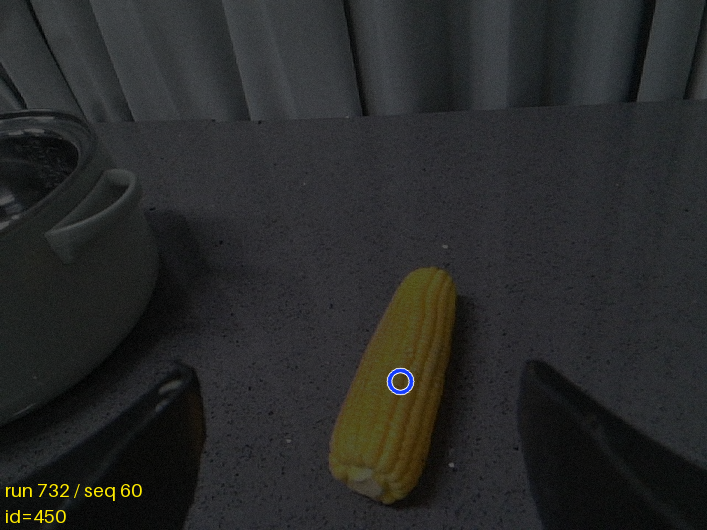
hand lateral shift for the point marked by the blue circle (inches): right by 1.0
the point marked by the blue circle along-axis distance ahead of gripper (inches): 5.8
